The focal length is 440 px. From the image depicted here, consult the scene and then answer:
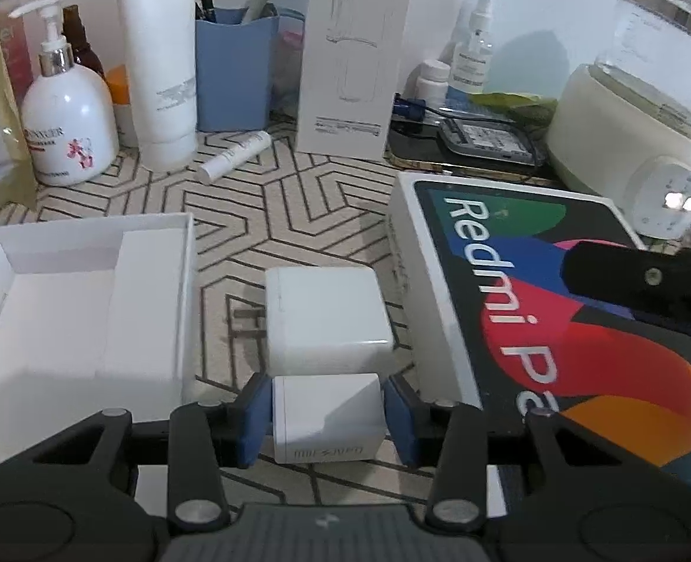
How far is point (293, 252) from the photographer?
0.261 meters

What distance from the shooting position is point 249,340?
0.700 ft

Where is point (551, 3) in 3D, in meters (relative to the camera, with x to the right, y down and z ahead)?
(0.229, -0.302, 0.370)

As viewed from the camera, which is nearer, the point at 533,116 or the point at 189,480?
the point at 189,480

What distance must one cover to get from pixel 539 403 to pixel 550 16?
433 mm

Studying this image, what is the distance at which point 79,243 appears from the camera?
0.691 ft

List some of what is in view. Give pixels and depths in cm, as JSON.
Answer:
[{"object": "open white box", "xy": [44, 318], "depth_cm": 19.7}, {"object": "blue pen holder", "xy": [233, 71], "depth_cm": 31.3}, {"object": "tall white carton", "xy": [356, 36], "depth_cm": 27.1}, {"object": "white tube", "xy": [159, 47], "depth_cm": 23.9}, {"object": "small white charger", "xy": [328, 415], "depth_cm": 13.9}, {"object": "larger white charger", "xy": [330, 318], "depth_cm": 19.1}]

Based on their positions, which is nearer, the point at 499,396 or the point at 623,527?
the point at 623,527

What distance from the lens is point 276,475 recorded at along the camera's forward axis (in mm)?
168

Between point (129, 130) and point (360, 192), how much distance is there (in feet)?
0.625

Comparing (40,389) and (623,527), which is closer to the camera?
(623,527)

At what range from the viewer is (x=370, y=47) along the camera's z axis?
27.7 centimetres

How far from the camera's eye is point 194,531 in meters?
0.055

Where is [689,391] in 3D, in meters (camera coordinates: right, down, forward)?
(0.181, 0.057, 0.171)

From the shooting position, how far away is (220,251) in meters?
0.254

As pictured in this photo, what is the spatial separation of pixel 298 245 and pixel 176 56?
15.6 cm

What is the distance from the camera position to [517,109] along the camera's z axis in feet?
1.254

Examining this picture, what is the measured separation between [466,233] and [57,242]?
0.746 ft
